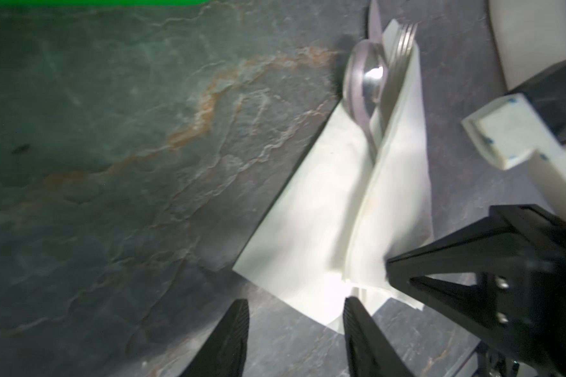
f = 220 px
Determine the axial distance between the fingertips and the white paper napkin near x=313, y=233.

Approximately 0.049 metres.

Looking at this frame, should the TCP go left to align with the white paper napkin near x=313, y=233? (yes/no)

no

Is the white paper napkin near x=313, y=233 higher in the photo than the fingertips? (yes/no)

Yes.

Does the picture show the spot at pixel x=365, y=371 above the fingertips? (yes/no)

No.

